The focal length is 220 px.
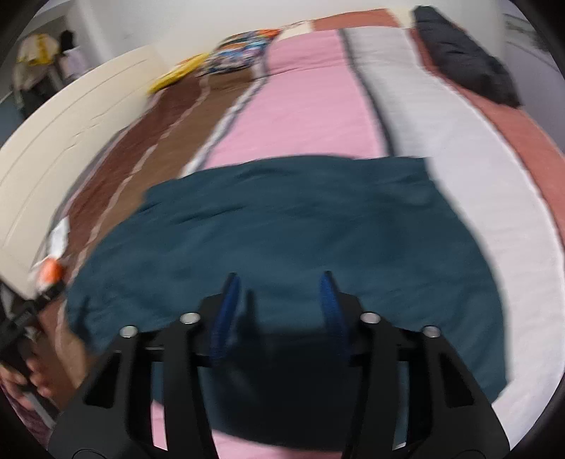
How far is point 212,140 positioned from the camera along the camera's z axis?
0.466 m

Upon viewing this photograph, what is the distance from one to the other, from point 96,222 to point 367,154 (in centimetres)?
66.5

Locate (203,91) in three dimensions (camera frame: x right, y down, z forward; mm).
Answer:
(-396, -693, 904)

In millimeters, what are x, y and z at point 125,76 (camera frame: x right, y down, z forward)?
(-997, -965, 856)

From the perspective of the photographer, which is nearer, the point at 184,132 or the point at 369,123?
the point at 369,123

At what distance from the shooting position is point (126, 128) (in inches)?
31.32

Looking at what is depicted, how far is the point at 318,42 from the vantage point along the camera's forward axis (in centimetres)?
70.0

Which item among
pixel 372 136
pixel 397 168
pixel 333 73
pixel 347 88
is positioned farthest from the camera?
pixel 333 73

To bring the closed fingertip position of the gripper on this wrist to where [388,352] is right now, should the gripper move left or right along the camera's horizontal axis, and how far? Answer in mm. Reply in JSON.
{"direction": "right", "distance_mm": 32}

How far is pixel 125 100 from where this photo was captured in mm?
903

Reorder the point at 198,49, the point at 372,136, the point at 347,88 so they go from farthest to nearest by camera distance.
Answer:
the point at 198,49
the point at 347,88
the point at 372,136

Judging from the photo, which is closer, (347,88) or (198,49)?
(347,88)

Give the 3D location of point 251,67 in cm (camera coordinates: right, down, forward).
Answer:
(-13.7, -72.5, 79.0)

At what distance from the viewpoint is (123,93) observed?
87.6 centimetres

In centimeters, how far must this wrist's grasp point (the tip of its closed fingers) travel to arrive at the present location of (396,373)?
9.0

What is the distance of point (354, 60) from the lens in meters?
0.677

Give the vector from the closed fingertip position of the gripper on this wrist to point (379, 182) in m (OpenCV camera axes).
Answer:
(0.108, -0.085, 0.090)

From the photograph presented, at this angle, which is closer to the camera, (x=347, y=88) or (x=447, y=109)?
(x=447, y=109)

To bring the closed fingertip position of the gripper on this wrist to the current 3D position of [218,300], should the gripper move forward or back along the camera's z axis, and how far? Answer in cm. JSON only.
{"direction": "back", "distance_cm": 4.6}

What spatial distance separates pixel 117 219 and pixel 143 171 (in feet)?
0.562

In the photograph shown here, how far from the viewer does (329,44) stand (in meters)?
0.688

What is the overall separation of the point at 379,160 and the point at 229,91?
818 millimetres

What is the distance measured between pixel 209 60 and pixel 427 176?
119.5cm

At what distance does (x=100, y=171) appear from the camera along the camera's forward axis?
0.605 meters

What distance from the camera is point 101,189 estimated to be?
1.809 ft

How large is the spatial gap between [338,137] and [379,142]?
0.229 ft

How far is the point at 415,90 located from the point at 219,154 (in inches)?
21.36
